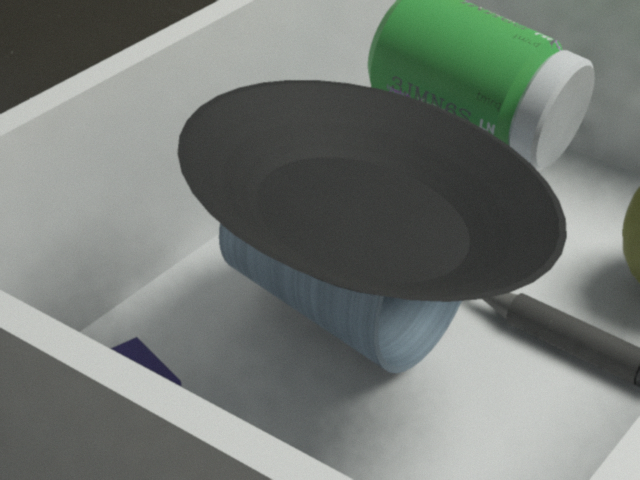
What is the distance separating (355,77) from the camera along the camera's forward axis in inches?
27.83

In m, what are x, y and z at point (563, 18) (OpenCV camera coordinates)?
(0.131, -0.119, 0.680)

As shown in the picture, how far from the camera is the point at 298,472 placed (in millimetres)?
352

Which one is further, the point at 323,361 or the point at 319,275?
the point at 323,361

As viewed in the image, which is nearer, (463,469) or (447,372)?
(463,469)

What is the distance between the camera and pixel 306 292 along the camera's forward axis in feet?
1.78

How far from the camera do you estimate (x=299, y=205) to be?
19.38 inches

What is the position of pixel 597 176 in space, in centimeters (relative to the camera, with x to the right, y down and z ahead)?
(15.2, -3.5, 69.5)

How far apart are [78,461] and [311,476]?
0.10 m

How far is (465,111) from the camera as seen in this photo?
1.913 ft

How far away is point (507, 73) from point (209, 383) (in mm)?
192

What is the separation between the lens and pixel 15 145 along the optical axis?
512 mm

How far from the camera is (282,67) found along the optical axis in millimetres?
646

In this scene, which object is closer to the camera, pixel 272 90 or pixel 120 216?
pixel 272 90

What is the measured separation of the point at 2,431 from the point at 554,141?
28.9 centimetres

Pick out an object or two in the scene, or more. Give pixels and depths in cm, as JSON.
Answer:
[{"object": "plate", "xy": [372, 190], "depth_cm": 51.4}]

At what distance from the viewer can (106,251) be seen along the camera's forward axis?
58.2 centimetres

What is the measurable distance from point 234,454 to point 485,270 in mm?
151
